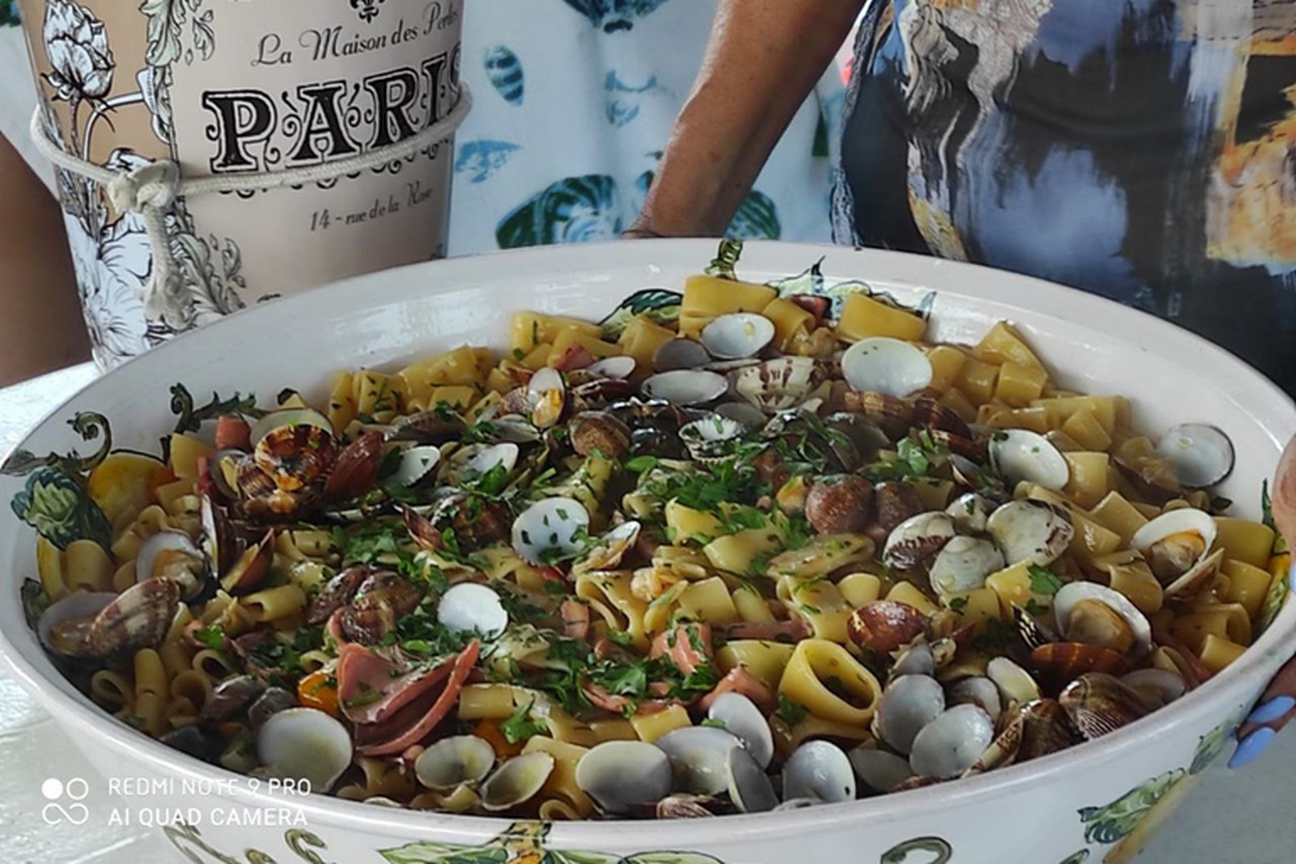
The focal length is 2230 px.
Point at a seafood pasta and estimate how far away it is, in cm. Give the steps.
Location: (658, 567)
Edge pixels: (26, 593), (1266, 534)
Size in pixels = √((1266 − 26)² + (593 − 534)²) = 1241 px
True size ≈ 47.5 cm
Depth = focal length × true size ÷ size in pixels = 2230 × 47.5 ÷ 1241 = 85.4 cm
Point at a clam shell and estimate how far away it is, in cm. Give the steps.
Location: (1112, 603)
Edge pixels: (1057, 593), (1151, 633)
Size in pixels = √((1151 − 1057)² + (633 − 593)²) = 102 px
True size ≈ 3.7 cm
Depth = focal length × true size ÷ size in pixels = 2230 × 3.7 ÷ 102 = 80.9 cm
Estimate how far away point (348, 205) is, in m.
1.027
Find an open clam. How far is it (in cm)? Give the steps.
Location: (110, 620)
Edge pixels: (39, 637), (179, 604)
Size in pixels = √((179 − 39)² + (637 − 604)²) = 144 px
True size ≈ 5.3 cm
Depth = focal length × true size ÷ size in pixels = 2230 × 5.3 ÷ 144 = 82.1 cm
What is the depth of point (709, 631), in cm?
81.4
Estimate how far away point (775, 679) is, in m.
0.805
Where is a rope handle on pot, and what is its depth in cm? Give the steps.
Location: (169, 188)
Edge pixels: (115, 208), (463, 120)
Size in pixels = √((463 − 115)² + (208 − 120)²) = 359 px
True size ≈ 16.0 cm
Depth = focal length × true size ÷ size in pixels = 2230 × 16.0 ÷ 359 = 99.4 cm
